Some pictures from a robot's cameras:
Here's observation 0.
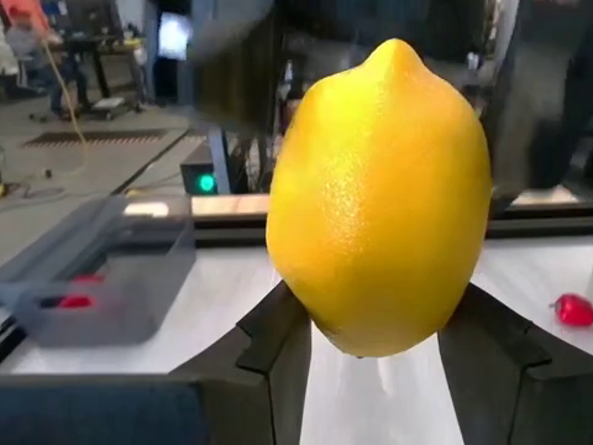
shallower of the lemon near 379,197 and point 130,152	the lemon near 379,197
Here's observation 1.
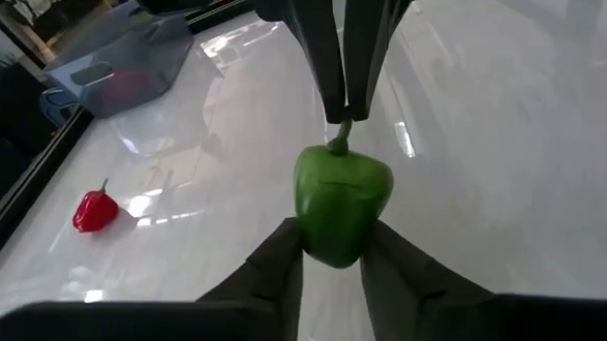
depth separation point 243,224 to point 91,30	0.9 feet
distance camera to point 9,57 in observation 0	15.1 feet
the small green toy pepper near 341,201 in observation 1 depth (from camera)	0.3 feet
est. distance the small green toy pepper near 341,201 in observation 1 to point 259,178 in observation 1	0.5 feet
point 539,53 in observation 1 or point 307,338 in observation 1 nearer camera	point 307,338 in observation 1
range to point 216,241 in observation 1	0.7 feet
